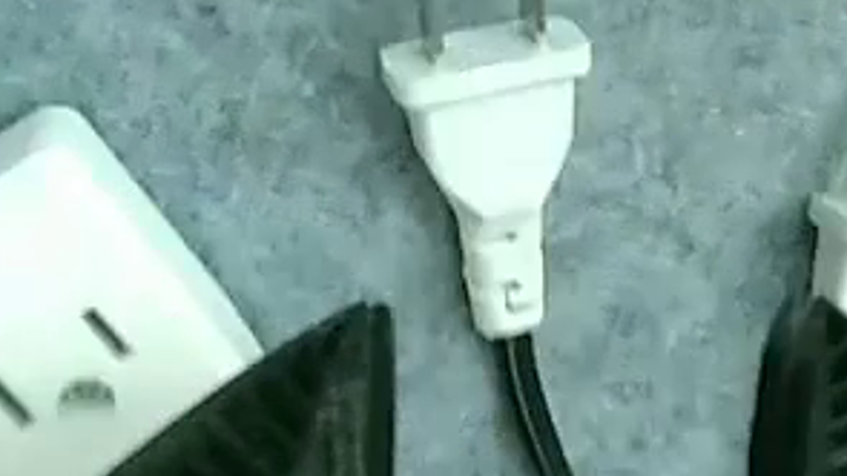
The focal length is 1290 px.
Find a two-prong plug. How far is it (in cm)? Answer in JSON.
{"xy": [480, 90], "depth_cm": 15.1}
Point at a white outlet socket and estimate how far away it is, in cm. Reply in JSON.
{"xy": [21, 305], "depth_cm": 13.0}
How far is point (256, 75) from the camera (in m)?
0.152
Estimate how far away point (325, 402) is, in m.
0.110
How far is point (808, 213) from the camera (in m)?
0.180
